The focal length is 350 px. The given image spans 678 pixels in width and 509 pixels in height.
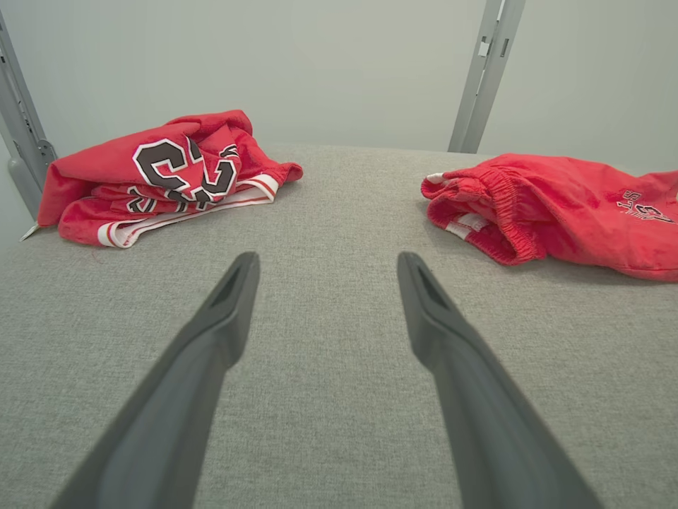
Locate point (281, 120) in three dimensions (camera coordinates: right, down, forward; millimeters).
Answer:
(-132, -309, 779)

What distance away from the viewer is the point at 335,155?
18.59 inches

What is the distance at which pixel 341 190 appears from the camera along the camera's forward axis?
38.0cm

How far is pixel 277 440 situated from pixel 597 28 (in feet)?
3.089

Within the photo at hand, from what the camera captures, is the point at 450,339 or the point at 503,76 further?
the point at 503,76

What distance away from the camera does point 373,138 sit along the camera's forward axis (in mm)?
815

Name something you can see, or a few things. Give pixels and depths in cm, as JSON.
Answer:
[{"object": "jersey", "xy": [148, 184], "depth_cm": 27.7}, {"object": "shorts", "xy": [572, 213], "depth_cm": 27.7}]

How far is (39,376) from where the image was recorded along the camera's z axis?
7.81 inches

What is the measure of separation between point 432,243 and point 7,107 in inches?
34.52

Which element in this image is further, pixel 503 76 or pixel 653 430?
pixel 503 76

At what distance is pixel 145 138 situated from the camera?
0.934 feet

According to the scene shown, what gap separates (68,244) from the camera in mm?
291

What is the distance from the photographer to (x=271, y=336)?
9.18 inches

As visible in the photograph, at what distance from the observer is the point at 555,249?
0.955 feet

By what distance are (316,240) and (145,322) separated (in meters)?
0.149

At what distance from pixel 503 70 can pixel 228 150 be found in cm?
67.8

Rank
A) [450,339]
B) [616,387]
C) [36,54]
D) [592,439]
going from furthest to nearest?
[36,54] > [616,387] > [592,439] > [450,339]

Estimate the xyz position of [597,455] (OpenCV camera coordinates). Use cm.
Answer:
(14.9, 11.6, 20.4)
